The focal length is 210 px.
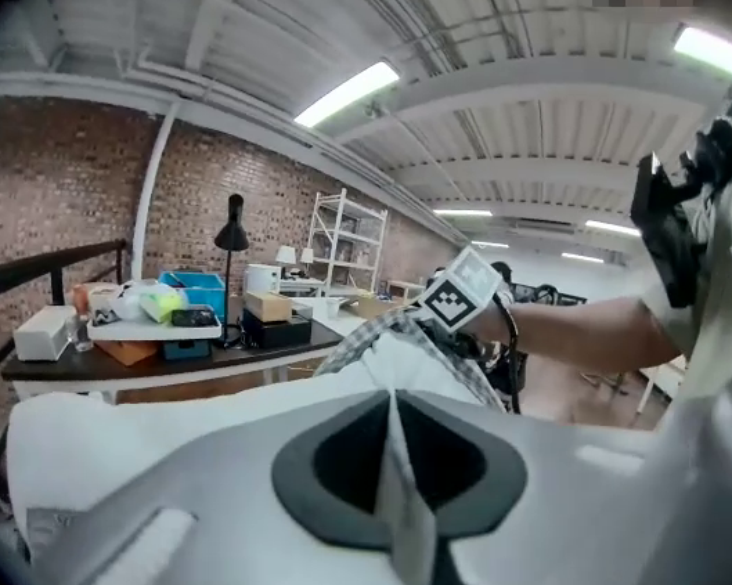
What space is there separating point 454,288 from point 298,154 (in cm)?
326.9

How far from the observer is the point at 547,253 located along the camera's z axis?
453.4 cm

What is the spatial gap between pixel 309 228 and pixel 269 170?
1005mm

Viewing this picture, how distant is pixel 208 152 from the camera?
1.872m

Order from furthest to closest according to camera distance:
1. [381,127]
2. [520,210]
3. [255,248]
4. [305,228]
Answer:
[520,210] → [305,228] → [255,248] → [381,127]

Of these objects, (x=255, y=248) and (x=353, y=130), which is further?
(x=255, y=248)

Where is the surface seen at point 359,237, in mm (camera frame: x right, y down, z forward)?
(-108, -824, 3059)

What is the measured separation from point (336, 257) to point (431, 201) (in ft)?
10.570

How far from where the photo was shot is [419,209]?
4572 mm

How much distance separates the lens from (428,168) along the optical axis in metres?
3.190

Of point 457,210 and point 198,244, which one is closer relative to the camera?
point 198,244

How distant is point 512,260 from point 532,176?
3.643 meters

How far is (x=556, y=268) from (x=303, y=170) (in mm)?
6454

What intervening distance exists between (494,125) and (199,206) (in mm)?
3566

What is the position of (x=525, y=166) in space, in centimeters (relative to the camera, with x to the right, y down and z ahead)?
(218.3, -176.9, 217.3)

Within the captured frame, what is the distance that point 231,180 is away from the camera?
2165 mm

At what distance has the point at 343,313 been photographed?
4.300 ft

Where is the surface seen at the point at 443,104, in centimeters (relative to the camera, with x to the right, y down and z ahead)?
(66.1, -170.1, 141.7)

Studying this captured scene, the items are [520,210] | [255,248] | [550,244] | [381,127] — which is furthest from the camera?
[550,244]

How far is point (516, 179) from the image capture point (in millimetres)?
2332

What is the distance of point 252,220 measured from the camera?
8.150 ft

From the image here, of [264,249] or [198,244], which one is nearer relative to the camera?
[198,244]

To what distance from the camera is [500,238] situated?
5.199 meters
